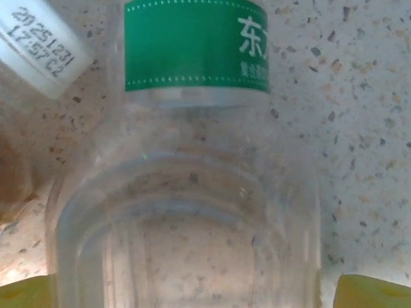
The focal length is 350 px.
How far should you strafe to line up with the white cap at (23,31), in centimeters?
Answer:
3.8 centimeters to the left
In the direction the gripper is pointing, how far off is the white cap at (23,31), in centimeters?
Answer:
~1.2 centimeters
